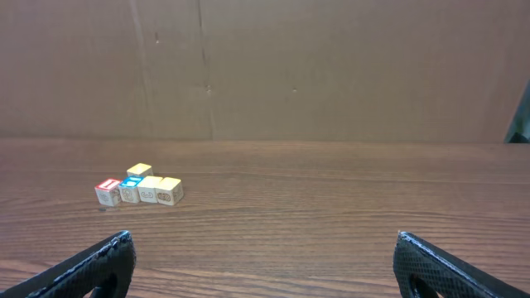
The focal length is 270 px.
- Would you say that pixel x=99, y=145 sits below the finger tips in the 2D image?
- No.
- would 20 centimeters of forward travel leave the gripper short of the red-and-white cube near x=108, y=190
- yes
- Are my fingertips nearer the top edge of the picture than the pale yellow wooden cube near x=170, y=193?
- No.
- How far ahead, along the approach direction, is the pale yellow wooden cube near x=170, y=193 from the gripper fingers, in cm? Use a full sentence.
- The gripper's remaining advance to be level with the pale yellow wooden cube near x=170, y=193 is 27.1 centimeters.
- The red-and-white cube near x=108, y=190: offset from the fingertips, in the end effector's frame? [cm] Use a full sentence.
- The hand-frame displacement from the fingertips to the red-and-white cube near x=108, y=190 is 24.0 centimeters to the left, 15.9 centimeters down and 27.3 centimeters forward.
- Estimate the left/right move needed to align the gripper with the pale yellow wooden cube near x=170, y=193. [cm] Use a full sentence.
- To line the gripper up with the pale yellow wooden cube near x=170, y=193, it needs to move 14.3 centimeters to the left.
